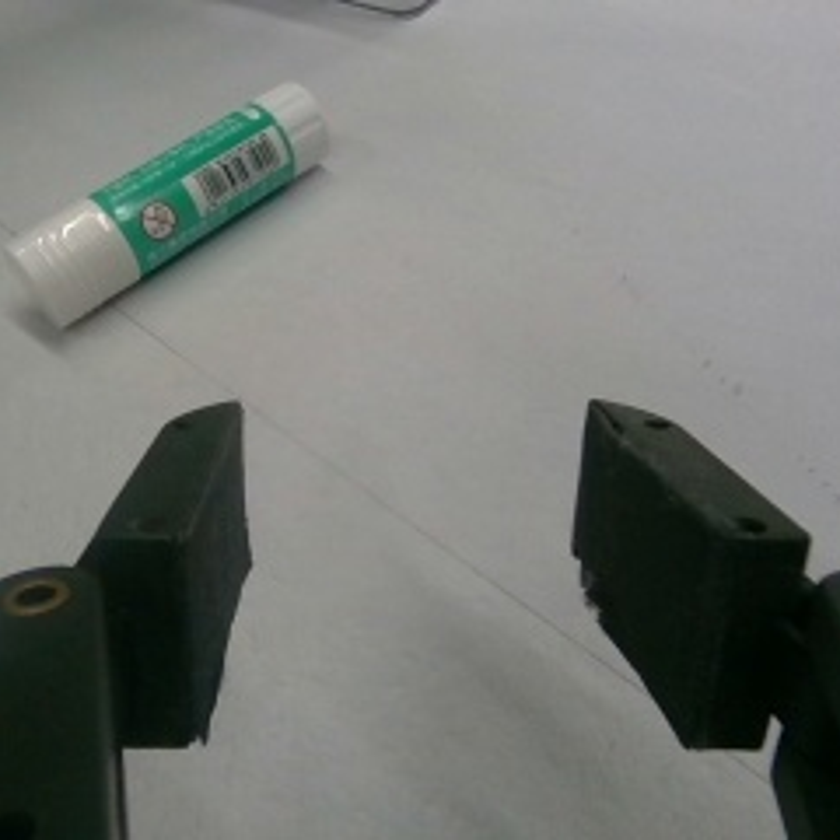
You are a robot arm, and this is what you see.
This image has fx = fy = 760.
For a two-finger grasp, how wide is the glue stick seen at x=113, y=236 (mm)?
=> 23 mm
